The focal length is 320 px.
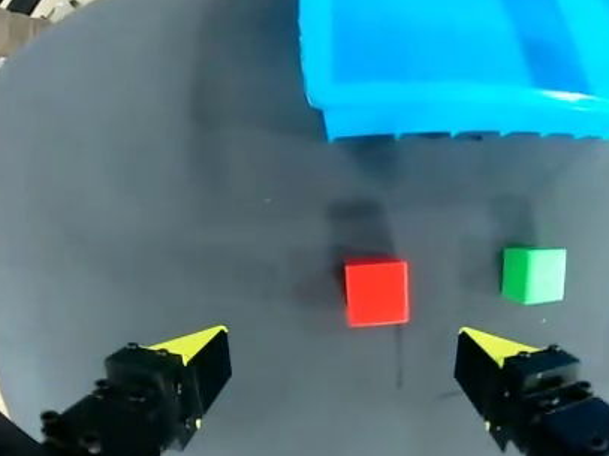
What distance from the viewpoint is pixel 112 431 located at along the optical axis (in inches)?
1.89

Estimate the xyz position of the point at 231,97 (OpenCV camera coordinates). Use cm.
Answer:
(-4.7, -8.0, 18.0)

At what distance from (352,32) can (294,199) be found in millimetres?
111

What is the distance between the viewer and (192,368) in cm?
8.1

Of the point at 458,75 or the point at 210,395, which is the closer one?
the point at 210,395

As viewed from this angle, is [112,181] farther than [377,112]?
Yes

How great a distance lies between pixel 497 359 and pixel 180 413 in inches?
3.32

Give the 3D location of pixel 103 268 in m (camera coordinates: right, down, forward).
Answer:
(-0.140, 0.029, 0.186)

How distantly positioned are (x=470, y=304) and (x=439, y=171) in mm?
80

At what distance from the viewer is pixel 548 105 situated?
9.2 cm

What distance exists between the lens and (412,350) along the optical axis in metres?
0.17

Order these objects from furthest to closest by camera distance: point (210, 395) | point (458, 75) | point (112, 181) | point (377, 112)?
point (112, 181), point (458, 75), point (377, 112), point (210, 395)

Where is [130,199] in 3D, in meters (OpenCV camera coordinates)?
(-0.117, -0.018, 0.187)

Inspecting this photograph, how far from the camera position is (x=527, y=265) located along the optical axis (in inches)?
5.24

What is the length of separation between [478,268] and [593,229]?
10.3 centimetres

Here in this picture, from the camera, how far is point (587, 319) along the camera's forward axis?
0.15m

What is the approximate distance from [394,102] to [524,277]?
0.12 metres

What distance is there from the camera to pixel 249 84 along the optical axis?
179 mm

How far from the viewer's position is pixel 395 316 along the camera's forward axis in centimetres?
14.1

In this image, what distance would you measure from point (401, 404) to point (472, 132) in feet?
0.56

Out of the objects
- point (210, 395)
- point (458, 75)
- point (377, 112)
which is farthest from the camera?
point (458, 75)

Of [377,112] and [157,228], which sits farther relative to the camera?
[157,228]

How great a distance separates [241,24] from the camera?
18.1 cm
